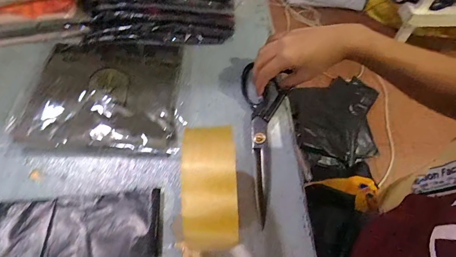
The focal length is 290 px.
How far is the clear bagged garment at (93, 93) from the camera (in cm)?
44.6
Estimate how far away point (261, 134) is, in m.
0.404
